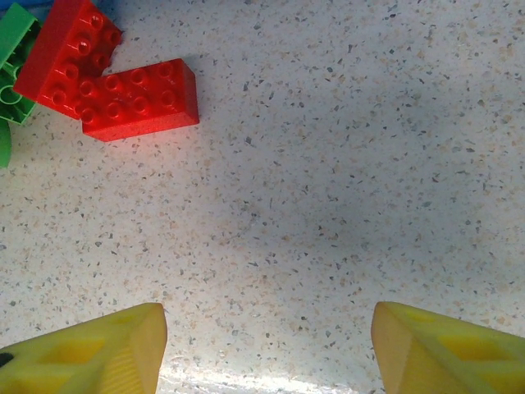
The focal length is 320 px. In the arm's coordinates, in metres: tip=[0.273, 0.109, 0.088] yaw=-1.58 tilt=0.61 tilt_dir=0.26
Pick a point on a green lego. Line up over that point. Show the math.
Green lego: pixel (4, 126)
Spot straight below the gripper: (295, 284)
Gap right in the image ≈ -0.182 m
Gap up in the image ≈ 0.097 m
Image right, in the arm's axes = (cos(yaw), sin(yaw)) = (cos(-1.58), sin(-1.58)) = (-0.009, -1.000)
Image up, in the arm's axes = (-sin(yaw), cos(yaw)) = (1.000, -0.009)
Move = gap right * image right + gap up * image up = -0.182 * (-0.009, -1.000) + 0.097 * (1.000, -0.009) = (0.099, 0.181) m
Goal = tip + move = (0.273, 0.109) + (0.099, 0.181) = (0.372, 0.290) m
Length of the move = sqrt(0.099^2 + 0.181^2) = 0.206 m
Already lined up (within 0.02 m)? 0.206 >= 0.02, so no
